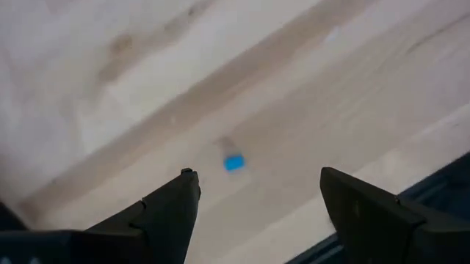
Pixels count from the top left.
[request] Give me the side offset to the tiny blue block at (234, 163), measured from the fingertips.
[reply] From here, 0.012 m left.
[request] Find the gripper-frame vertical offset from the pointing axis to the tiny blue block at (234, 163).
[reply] It's 0.038 m down in the gripper's frame.
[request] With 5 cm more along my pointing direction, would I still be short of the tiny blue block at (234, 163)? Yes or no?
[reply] Yes.
